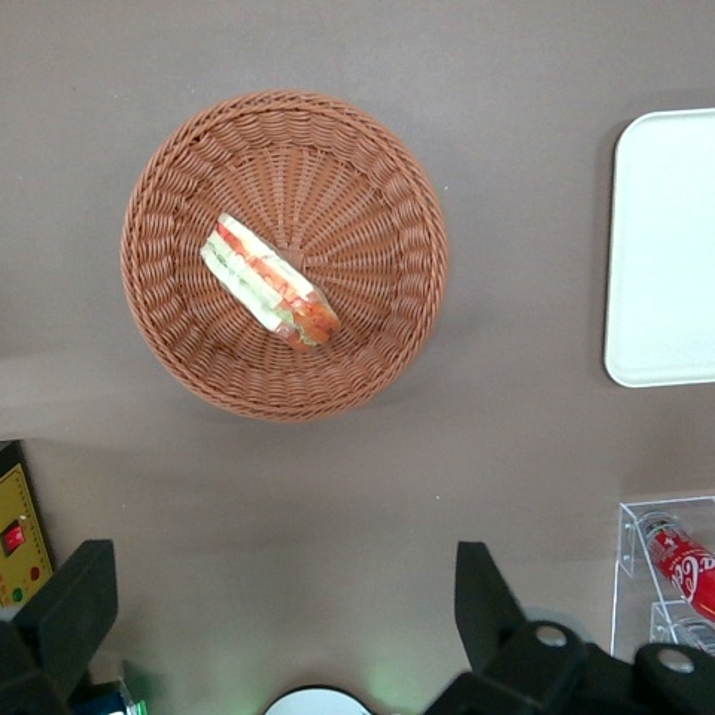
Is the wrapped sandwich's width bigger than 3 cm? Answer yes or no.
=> Yes.
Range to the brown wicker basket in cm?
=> It's roughly 54.0 cm from the lens.
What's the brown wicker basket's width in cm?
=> Close to 28.8 cm.
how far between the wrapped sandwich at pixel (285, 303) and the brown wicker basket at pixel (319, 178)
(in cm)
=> Just about 15.7 cm.
